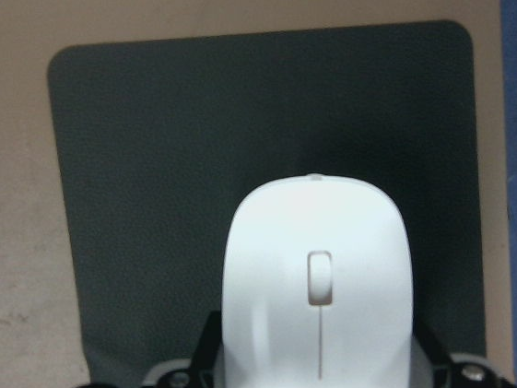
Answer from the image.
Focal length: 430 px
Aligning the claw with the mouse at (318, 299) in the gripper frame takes 0.0 centimetres right and 2.1 centimetres up.
